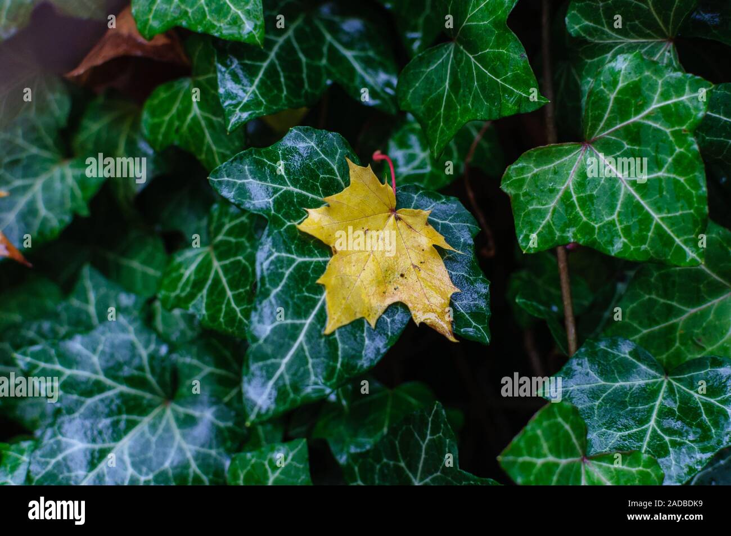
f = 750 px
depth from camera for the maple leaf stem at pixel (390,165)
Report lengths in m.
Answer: 0.288 m.
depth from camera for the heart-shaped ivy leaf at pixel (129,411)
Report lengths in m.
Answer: 0.316 m.
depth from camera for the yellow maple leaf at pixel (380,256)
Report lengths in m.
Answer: 0.267 m.
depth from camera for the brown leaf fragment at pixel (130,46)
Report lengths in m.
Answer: 0.317 m.
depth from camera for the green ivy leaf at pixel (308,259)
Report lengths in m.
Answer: 0.264 m.
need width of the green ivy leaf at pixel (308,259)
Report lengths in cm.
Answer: 9.0 cm, roughly.
